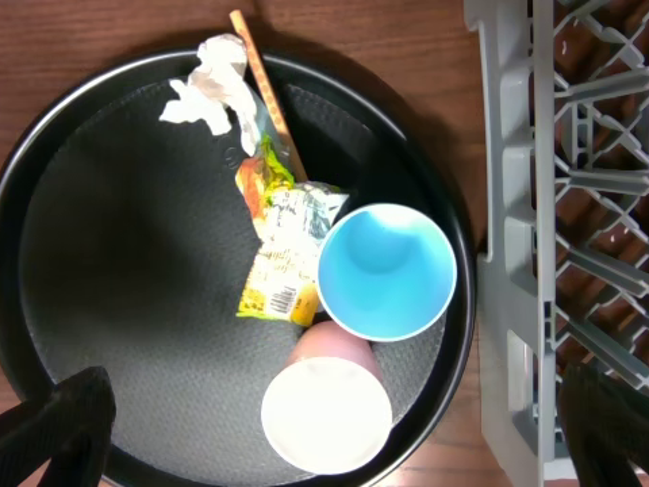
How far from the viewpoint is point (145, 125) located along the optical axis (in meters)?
0.313

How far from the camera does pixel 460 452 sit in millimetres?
357

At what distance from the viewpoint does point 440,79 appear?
29.6cm

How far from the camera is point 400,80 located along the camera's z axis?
298 millimetres

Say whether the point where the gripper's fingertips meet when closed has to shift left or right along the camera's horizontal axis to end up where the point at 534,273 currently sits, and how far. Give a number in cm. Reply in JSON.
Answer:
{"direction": "right", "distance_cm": 11.5}

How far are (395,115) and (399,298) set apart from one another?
126 mm

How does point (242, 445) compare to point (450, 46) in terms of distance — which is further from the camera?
point (242, 445)

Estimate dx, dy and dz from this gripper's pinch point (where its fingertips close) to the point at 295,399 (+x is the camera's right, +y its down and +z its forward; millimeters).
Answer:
(-19, 57, 163)

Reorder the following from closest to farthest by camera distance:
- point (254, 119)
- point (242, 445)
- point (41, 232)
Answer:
point (254, 119) → point (41, 232) → point (242, 445)

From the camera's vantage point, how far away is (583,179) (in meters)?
0.266

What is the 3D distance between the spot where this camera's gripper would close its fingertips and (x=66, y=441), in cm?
5.1

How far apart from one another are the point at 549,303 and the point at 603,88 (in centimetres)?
12.6

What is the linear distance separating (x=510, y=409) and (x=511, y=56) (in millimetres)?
214

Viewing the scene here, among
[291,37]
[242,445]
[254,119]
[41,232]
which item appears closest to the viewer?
[254,119]

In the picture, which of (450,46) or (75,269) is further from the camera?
(75,269)

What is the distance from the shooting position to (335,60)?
29.9 cm

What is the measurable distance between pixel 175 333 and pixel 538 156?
0.283 m

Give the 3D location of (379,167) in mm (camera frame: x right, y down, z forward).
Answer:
(38, -54, 307)

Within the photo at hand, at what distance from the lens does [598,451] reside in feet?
0.271

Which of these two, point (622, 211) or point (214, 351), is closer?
point (622, 211)

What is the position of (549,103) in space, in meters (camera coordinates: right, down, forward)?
(0.105, -0.065, 0.201)

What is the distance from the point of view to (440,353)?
0.333 metres

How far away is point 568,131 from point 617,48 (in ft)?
0.188

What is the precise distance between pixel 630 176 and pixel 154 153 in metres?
0.298

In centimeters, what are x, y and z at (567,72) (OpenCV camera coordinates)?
(16.1, -11.4, 28.5)

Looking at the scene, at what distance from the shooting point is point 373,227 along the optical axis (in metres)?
0.310

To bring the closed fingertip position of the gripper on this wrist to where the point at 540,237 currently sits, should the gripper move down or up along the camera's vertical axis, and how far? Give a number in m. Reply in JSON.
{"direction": "up", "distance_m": 0.037}
